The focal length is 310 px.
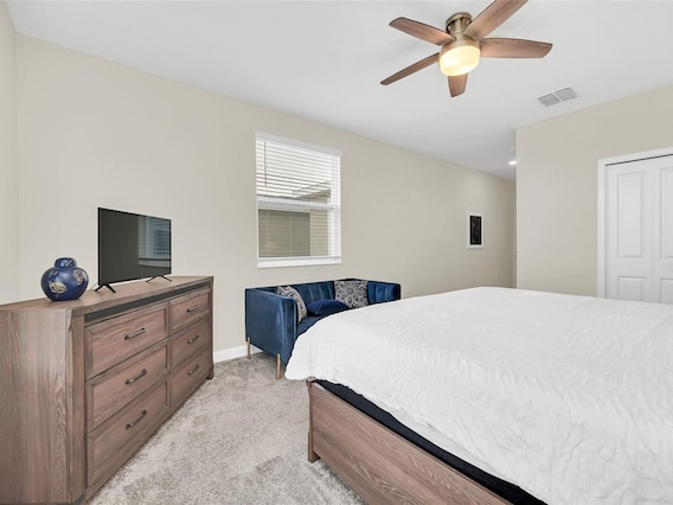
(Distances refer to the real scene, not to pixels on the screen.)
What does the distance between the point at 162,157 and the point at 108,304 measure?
185 cm

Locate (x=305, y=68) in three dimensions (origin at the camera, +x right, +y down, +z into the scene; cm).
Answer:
(-27, -162, 274)

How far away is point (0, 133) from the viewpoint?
2034mm

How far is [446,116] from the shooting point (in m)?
3.72

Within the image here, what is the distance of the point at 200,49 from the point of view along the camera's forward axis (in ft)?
8.33

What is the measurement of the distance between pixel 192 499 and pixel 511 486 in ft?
4.62

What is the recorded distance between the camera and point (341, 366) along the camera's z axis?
1.45m

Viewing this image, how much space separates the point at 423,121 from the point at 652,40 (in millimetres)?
2078

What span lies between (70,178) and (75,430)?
2027 millimetres

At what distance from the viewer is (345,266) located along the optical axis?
425 centimetres

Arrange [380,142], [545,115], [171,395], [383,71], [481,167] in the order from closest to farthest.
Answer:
[171,395]
[383,71]
[545,115]
[380,142]
[481,167]

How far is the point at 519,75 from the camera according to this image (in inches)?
110

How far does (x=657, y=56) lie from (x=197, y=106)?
413 centimetres

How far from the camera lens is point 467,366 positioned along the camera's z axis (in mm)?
1017

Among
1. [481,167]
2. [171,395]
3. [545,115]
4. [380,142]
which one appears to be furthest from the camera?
[481,167]

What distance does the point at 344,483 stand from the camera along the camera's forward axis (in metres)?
1.54

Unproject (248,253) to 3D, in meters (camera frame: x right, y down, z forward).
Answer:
(-0.96, 0.00, 3.47)

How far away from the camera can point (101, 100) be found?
8.84 ft

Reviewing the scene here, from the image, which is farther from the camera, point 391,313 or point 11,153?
point 11,153

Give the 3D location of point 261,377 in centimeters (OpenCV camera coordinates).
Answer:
(-67, 113, 285)

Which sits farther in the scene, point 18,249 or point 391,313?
point 18,249

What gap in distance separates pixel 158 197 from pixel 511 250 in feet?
22.8

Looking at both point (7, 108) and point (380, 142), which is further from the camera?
point (380, 142)
